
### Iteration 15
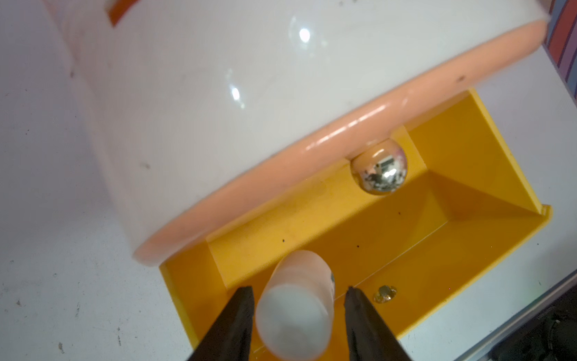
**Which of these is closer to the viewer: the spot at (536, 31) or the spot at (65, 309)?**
spot at (536, 31)

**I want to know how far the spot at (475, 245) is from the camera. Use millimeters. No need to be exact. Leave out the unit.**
163


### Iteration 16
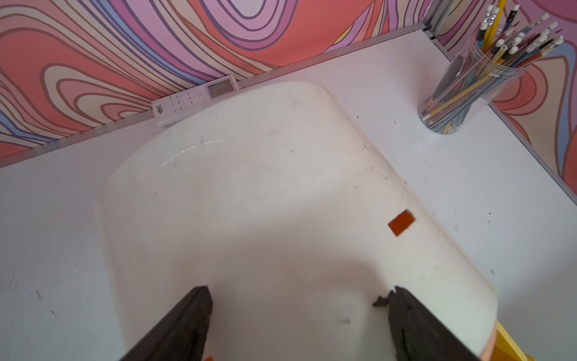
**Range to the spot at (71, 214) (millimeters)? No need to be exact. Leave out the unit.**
364

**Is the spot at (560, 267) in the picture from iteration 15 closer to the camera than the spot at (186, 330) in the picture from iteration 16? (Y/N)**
N

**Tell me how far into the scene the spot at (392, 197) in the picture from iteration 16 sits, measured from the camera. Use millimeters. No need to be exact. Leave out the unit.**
125

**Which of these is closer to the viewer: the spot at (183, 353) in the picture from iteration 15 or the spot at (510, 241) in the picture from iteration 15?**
spot at (510, 241) in the picture from iteration 15

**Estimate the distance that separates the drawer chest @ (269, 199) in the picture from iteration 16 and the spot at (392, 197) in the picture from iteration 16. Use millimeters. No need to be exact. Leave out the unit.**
67

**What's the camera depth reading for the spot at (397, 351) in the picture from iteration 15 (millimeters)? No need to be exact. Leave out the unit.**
65

